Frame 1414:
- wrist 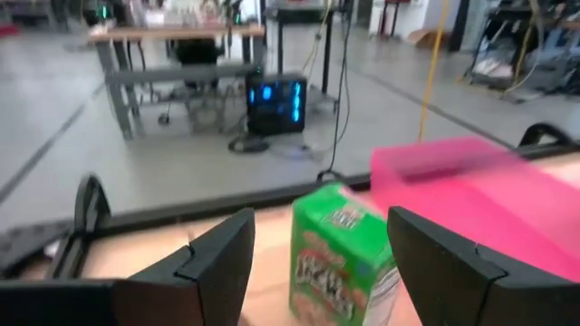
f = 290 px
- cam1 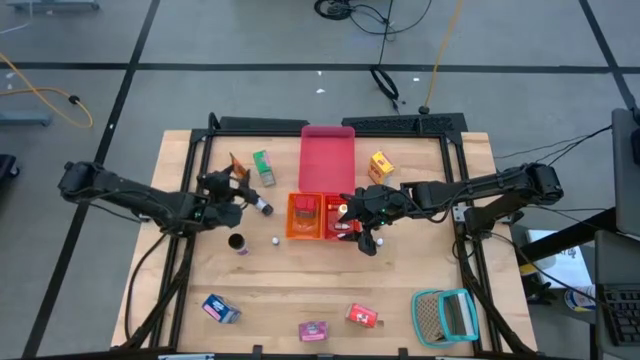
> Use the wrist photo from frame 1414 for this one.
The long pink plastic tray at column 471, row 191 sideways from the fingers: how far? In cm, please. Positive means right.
+24.9
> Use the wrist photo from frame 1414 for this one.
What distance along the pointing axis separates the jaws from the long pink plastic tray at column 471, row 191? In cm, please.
29.0
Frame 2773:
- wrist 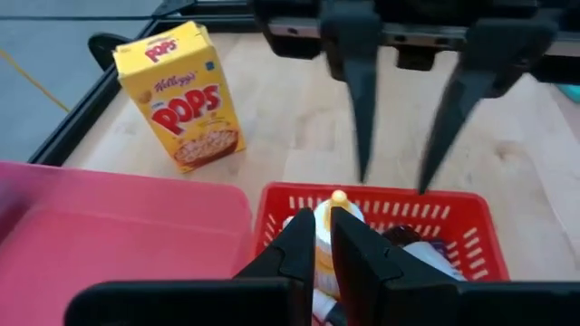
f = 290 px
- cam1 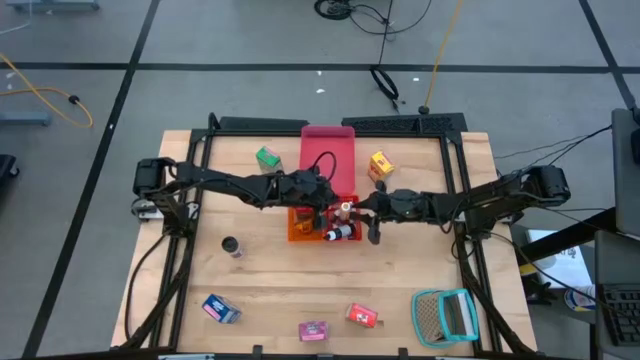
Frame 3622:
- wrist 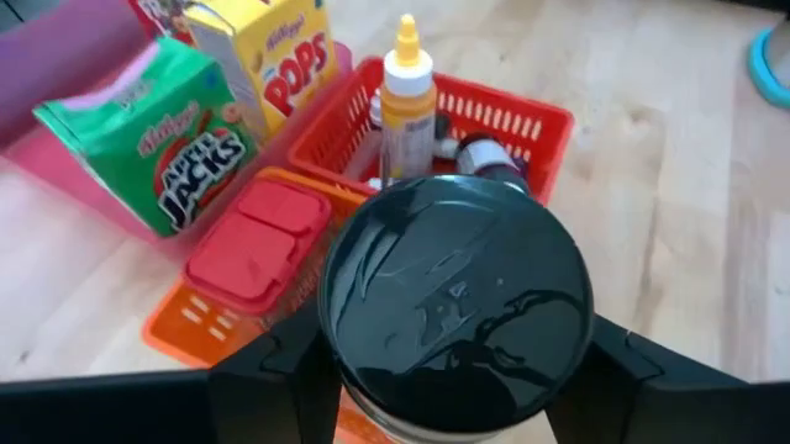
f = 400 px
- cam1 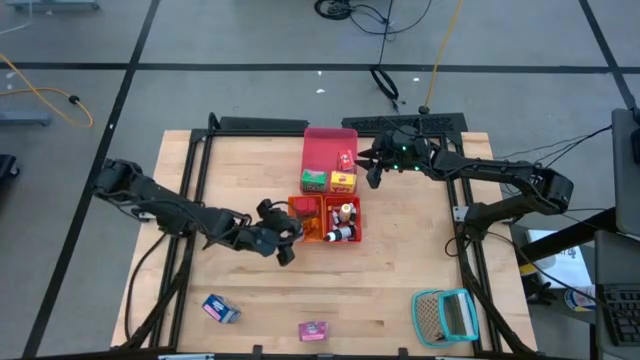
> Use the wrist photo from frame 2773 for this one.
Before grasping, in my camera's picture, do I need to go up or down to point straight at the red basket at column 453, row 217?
down
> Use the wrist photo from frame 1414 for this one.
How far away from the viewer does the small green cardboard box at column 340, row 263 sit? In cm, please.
18.4
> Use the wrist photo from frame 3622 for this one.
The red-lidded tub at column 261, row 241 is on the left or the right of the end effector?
left
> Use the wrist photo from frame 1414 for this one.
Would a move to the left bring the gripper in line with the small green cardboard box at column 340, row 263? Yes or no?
no
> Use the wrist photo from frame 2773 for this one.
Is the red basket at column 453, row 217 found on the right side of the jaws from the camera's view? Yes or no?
yes
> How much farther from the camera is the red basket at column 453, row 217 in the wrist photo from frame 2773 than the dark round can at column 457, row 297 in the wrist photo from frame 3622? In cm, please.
13.6
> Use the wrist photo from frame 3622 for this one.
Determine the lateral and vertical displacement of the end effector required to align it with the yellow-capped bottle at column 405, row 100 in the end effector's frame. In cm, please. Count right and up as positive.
[-0.7, +4.5]
